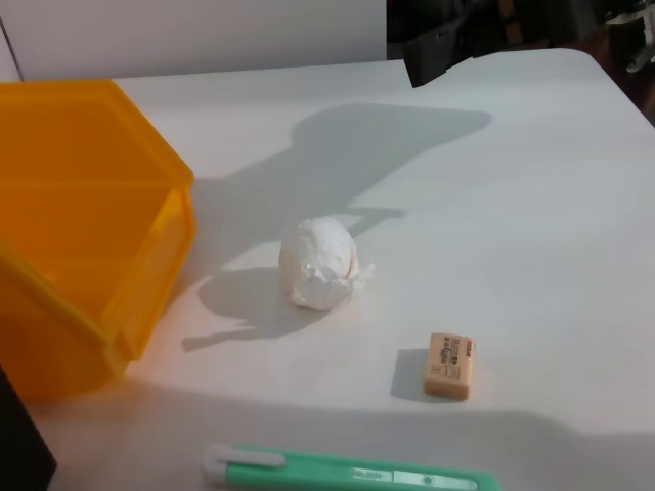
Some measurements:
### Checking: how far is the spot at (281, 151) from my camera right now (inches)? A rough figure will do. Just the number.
20

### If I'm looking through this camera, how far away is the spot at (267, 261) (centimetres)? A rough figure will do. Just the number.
40

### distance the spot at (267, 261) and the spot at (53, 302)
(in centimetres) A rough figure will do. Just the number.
16

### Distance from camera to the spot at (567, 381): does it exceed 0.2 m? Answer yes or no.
Yes

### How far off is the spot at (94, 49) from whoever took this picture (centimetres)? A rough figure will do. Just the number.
68

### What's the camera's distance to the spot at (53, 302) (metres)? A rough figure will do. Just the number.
0.26

